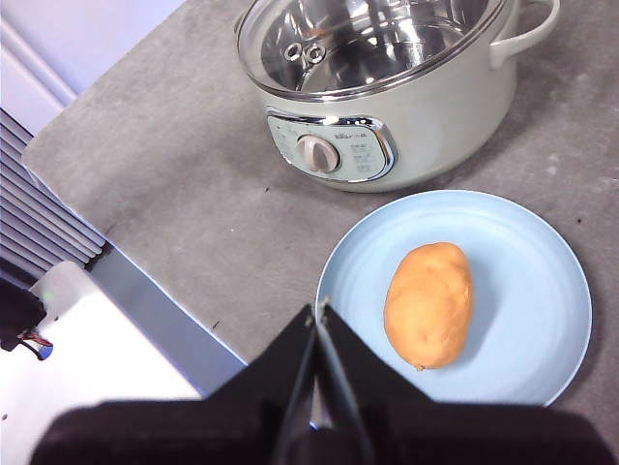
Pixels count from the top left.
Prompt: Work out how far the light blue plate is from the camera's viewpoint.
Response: From the look of it, the light blue plate is 0.318 m from the camera.

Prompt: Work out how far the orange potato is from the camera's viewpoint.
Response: The estimated depth of the orange potato from the camera is 0.295 m.

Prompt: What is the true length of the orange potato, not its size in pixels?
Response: Measured end to end, the orange potato is approximately 0.088 m.

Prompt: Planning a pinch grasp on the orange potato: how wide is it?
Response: Measured across, the orange potato comes to 0.059 m.

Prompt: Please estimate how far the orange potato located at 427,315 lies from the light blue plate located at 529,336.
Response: The segment joining the orange potato located at 427,315 and the light blue plate located at 529,336 has a length of 0.085 m.

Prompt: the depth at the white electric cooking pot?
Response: The white electric cooking pot appears at a camera distance of 0.324 m.

